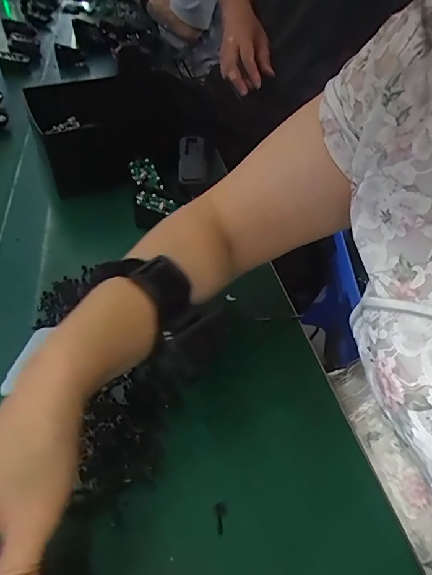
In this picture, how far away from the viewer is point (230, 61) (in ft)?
2.261

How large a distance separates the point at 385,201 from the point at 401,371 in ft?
0.308

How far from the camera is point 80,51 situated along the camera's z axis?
0.917 metres

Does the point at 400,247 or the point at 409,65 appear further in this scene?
the point at 400,247

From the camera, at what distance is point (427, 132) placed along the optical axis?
21.7 cm

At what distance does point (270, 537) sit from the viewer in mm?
284

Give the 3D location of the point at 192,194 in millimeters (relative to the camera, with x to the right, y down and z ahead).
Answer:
(-29, -115, 520)

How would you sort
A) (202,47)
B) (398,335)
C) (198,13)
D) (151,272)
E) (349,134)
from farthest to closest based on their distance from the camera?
(202,47), (198,13), (151,272), (349,134), (398,335)

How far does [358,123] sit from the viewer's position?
251mm

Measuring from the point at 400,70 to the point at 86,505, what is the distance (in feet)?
1.034

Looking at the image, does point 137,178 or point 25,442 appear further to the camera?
point 137,178

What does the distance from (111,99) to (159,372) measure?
600mm

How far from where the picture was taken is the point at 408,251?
237mm

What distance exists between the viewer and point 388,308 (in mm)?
230

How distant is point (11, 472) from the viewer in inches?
7.85

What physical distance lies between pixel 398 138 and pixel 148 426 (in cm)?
25.2

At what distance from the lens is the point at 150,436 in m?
0.310

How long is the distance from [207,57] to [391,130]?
1.047 meters

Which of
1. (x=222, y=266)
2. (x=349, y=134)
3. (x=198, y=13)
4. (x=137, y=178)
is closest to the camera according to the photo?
(x=349, y=134)

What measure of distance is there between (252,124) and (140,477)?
0.603 m

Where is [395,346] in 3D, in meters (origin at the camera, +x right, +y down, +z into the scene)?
(0.097, 0.032, 0.228)

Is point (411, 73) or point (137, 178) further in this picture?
point (137, 178)

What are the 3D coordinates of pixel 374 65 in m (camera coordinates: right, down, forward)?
(0.088, -0.123, 0.235)
